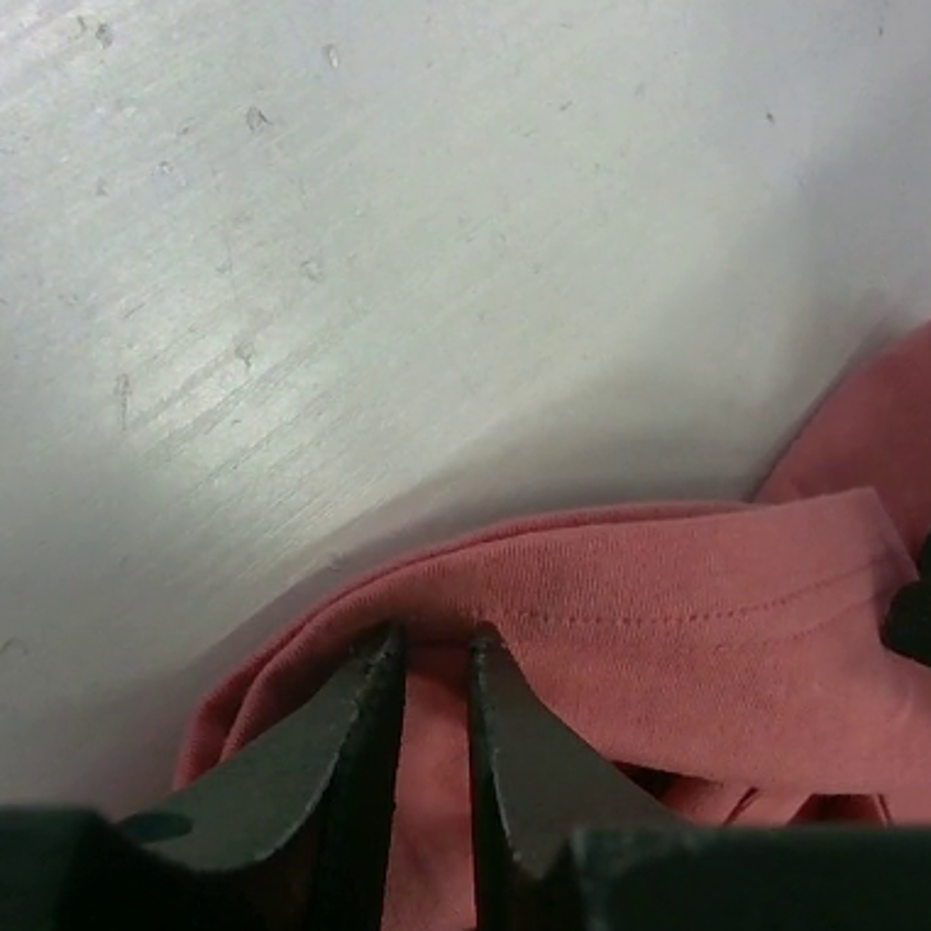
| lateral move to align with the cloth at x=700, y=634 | right by 0.044 meters |
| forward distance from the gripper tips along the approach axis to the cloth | 0.008 meters |
